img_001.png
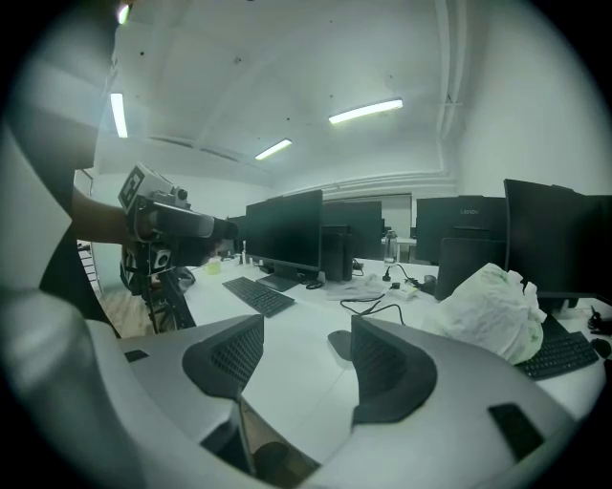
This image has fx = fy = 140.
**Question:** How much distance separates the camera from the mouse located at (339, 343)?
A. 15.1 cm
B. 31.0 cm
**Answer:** B.

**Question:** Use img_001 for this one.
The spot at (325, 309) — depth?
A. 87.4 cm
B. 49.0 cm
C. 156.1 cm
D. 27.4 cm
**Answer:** B.

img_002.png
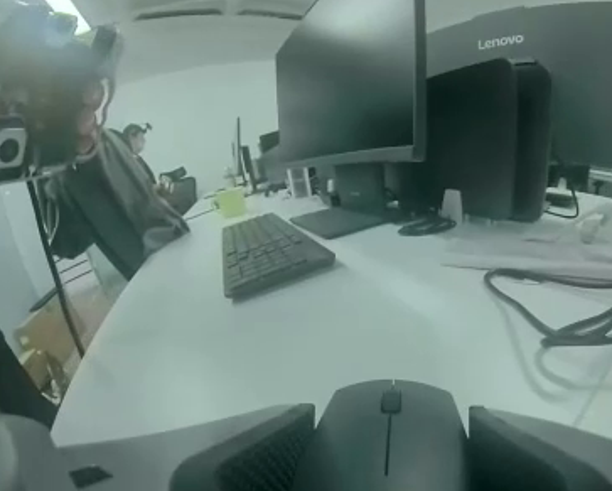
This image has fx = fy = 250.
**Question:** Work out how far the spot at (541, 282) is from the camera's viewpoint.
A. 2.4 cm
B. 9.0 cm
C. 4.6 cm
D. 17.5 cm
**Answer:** D.

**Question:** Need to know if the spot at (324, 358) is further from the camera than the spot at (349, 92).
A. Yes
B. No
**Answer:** B.

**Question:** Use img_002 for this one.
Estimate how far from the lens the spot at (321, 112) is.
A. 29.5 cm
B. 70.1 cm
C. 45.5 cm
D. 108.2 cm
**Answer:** C.

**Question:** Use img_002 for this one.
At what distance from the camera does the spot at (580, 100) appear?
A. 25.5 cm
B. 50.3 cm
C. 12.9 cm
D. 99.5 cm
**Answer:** A.

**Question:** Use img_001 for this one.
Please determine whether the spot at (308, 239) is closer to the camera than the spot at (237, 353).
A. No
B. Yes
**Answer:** A.

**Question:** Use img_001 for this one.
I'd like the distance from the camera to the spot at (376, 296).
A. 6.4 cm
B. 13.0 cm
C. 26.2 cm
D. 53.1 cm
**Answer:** D.

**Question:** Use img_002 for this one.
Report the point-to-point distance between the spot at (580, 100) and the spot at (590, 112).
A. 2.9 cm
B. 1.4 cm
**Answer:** A.

